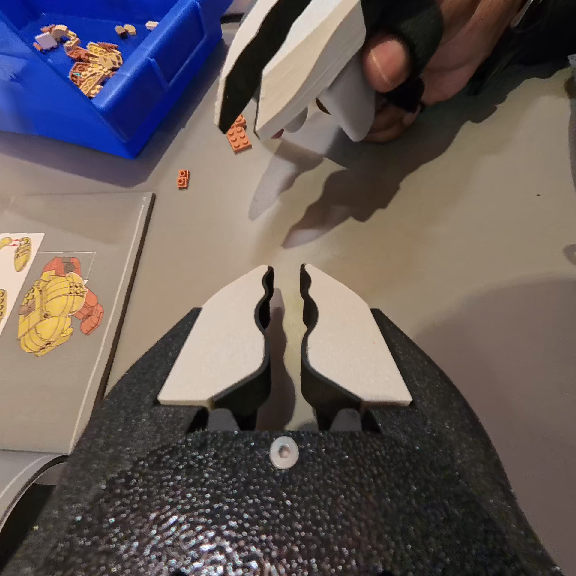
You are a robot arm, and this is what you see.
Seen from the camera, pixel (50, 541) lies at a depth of 4.1cm.
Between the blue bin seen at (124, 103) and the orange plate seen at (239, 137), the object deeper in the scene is the orange plate.
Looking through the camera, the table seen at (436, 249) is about 16.4cm away.
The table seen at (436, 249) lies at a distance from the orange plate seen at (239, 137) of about 18.4cm.
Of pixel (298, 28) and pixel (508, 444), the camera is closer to pixel (298, 28).
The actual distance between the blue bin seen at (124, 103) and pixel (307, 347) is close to 21.8cm.
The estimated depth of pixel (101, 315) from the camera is 16.4cm.
